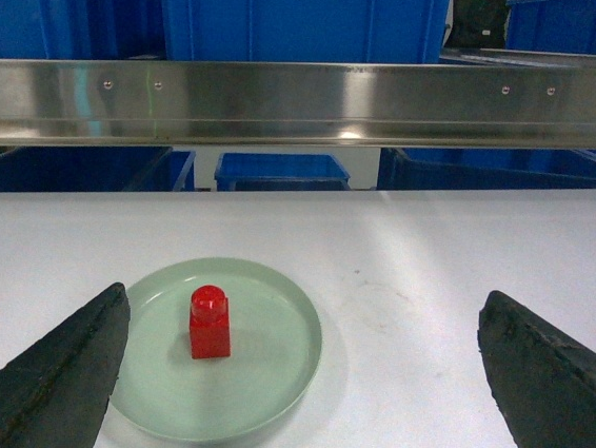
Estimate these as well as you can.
find the forward offset of the red block at pixel x=209, y=315 from the fingertips along the approach axis
Measure in millimetres.
Answer: That'd be 153 mm.
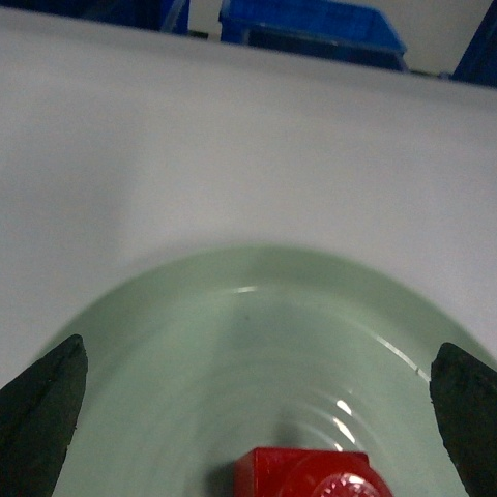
find the forward offset of the green plate at pixel x=227, y=352 from the fingertips along the approach axis
Measure in millimetres.
Answer: That'd be 38 mm.
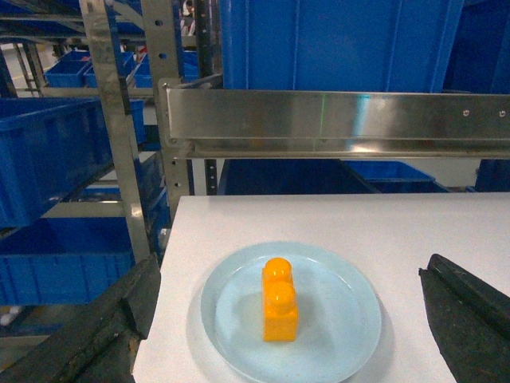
find the forward offset of the orange-yellow block at pixel x=279, y=293 from the fingertips along the approach axis
Measure in millimetres.
Answer: That'd be 129 mm.
